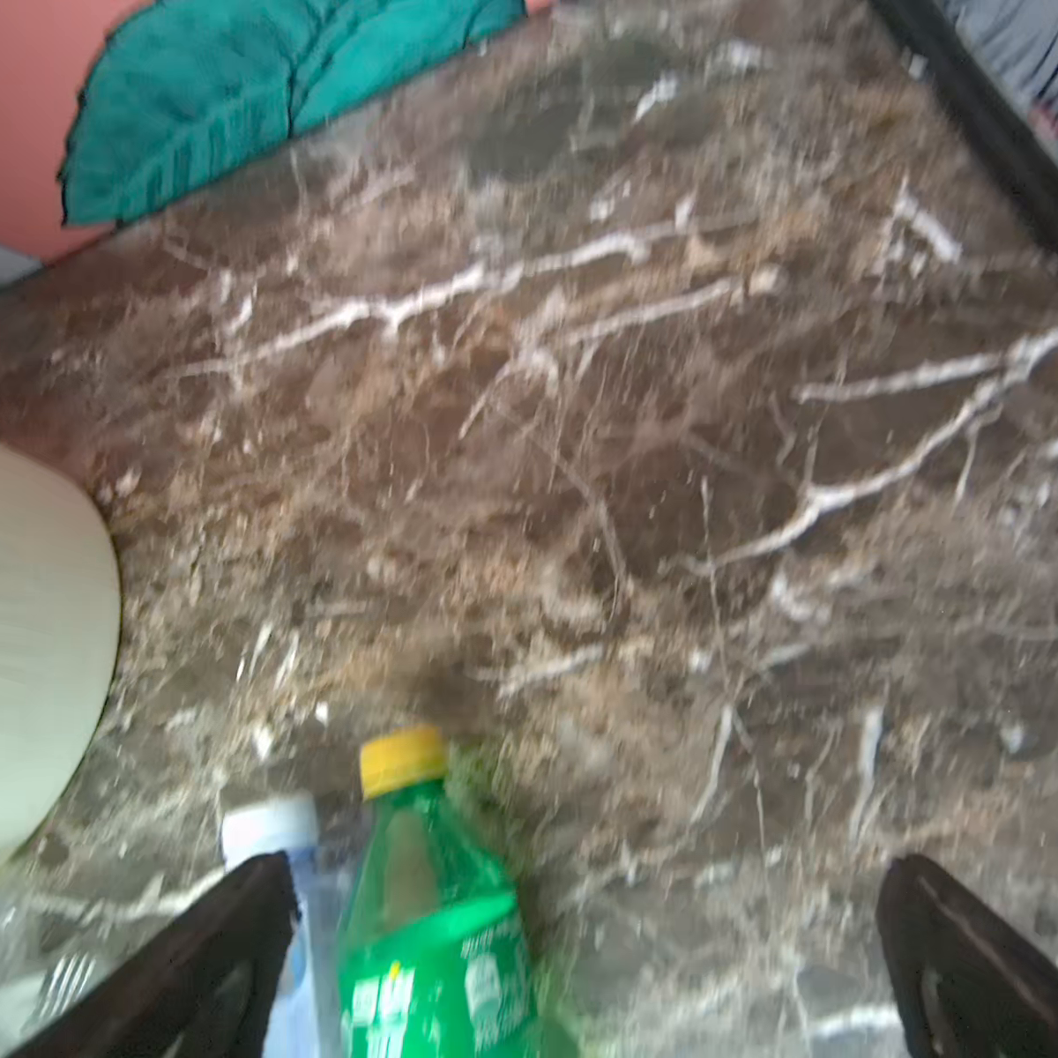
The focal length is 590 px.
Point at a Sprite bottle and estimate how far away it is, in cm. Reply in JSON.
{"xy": [434, 964], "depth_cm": 18.1}
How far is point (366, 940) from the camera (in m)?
0.19
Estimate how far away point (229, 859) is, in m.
0.22
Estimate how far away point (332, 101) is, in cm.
39.1
